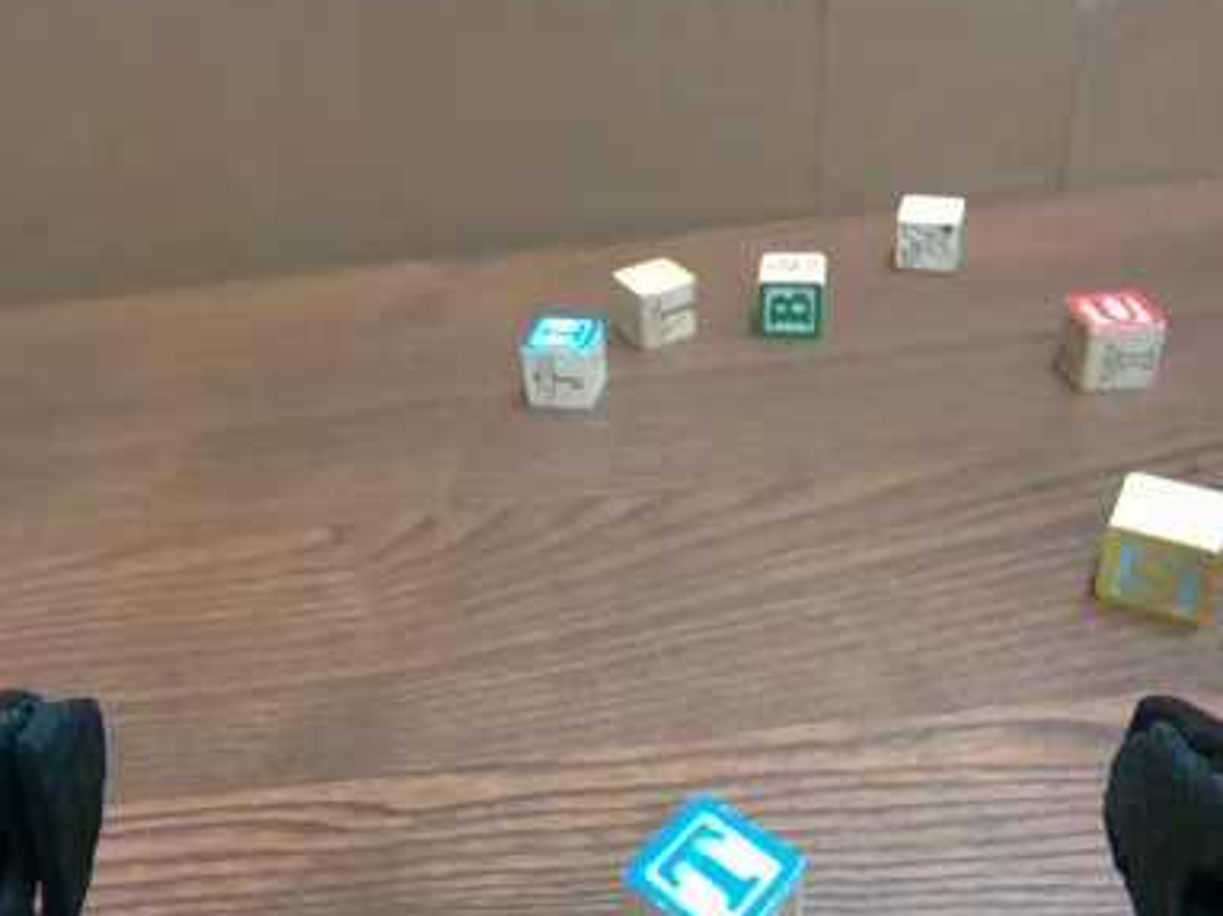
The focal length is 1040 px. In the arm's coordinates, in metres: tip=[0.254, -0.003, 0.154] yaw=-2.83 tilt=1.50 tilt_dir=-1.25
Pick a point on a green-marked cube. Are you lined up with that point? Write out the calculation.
Green-marked cube: pixel (790, 269)
Going straight down, the gripper lands: below the image
Error right in the image: about 0.095 m
Error up in the image: about 0.390 m
Image right, in the arm's axes = (cos(yaw), sin(yaw)) = (cos(-2.83), sin(-2.83)) = (-0.952, -0.307)
Image up, in the arm's axes = (-sin(yaw), cos(yaw)) = (0.307, -0.952)
Move = error right * image right + error up * image up = 0.095 * (-0.952, -0.307) + 0.390 * (0.307, -0.952) = (0.029, -0.400) m
Target = tip + move = (0.254, -0.003) + (0.029, -0.400) = (0.283, -0.403) m
Length of the move = sqrt(0.029^2 + (-0.400)^2) = 0.401 m
Lined up (within 0.02 m)? 0.401 >= 0.02, so no
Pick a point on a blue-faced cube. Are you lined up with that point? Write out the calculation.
Blue-faced cube: pixel (710, 876)
Going straight down, the gripper lands: below the image
Error right in the image: about 0.022 m
Error up in the image: about 0.078 m
Image right, in the arm's axes = (cos(yaw), sin(yaw)) = (cos(-2.83), sin(-2.83)) = (-0.952, -0.307)
Image up, in the arm's axes = (-sin(yaw), cos(yaw)) = (0.307, -0.952)
Move = error right * image right + error up * image up = 0.022 * (-0.952, -0.307) + 0.078 * (0.307, -0.952) = (0.003, -0.081) m
Target = tip + move = (0.254, -0.003) + (0.003, -0.081) = (0.257, -0.084) m
Length of the move = sqrt(0.003^2 + (-0.081)^2) = 0.081 m
Lined up (within 0.02 m)? 0.081 >= 0.02, so no
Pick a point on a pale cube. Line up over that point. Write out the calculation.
Pale cube: pixel (1116, 330)
Going straight down, the gripper lands: below the image
Error right in the image: about 0.212 m
Error up in the image: about 0.309 m
Image right, in the arm's axes = (cos(yaw), sin(yaw)) = (cos(-2.83), sin(-2.83)) = (-0.952, -0.307)
Image up, in the arm's axes = (-sin(yaw), cos(yaw)) = (0.307, -0.952)
Move = error right * image right + error up * image up = 0.212 * (-0.952, -0.307) + 0.309 * (0.307, -0.952) = (-0.107, -0.359) m
Target = tip + move = (0.254, -0.003) + (-0.107, -0.359) = (0.147, -0.362) m
Length of the move = sqrt((-0.107)^2 + (-0.359)^2) = 0.375 m
Lined up already (within 0.02 m)? 0.375 >= 0.02, so no
